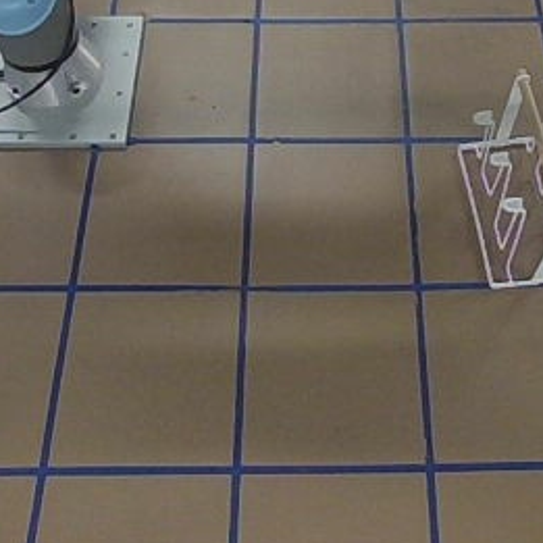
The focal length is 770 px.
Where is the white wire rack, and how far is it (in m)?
(529, 213), 1.110 m
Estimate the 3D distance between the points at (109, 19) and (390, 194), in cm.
56.2
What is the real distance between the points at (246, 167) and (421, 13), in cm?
41.2
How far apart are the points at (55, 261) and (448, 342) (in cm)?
55.9
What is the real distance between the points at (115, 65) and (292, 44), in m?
0.288
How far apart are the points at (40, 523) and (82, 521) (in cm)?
4.9
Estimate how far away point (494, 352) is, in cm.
101.3
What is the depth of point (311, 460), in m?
0.950
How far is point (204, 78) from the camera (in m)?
1.238
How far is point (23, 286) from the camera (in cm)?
106.1
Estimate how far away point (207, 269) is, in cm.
107.5
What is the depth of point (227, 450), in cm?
95.4
